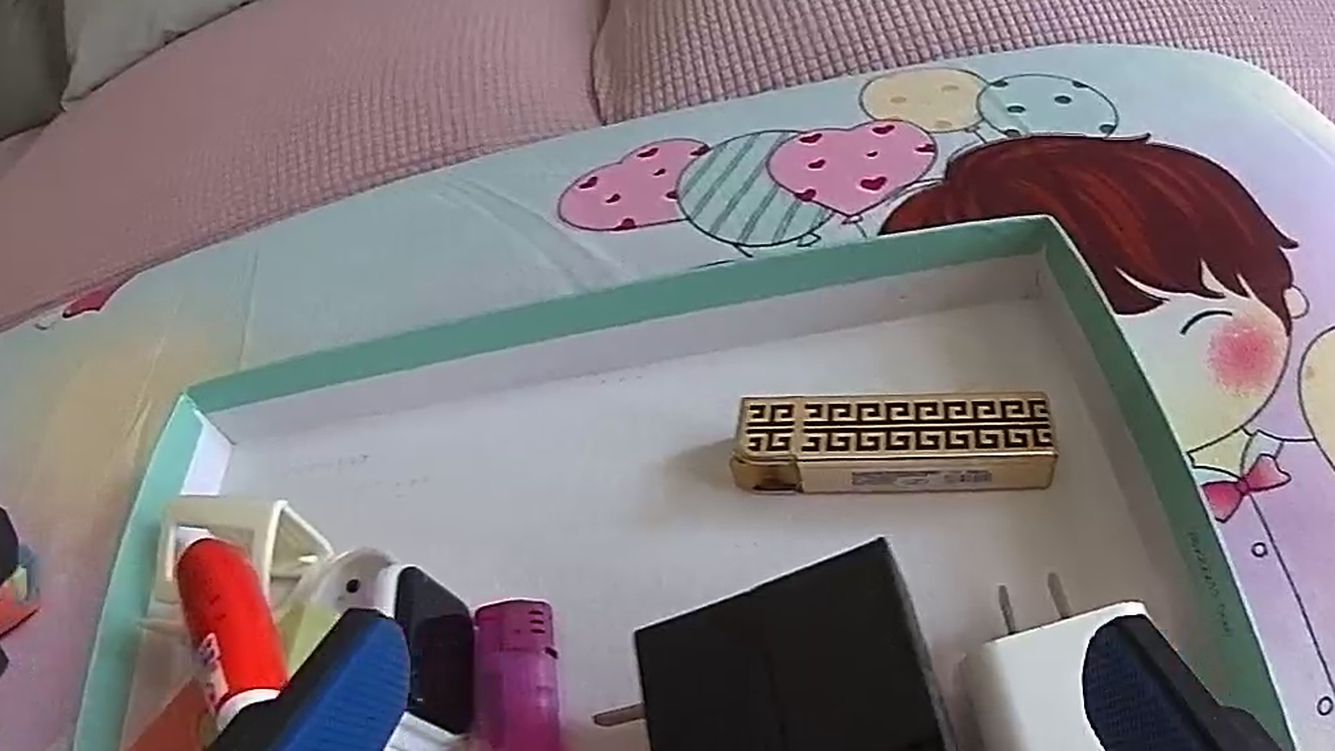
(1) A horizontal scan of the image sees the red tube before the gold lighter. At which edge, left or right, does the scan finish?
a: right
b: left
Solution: a: right
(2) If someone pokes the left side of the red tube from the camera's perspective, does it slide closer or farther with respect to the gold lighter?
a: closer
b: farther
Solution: a: closer
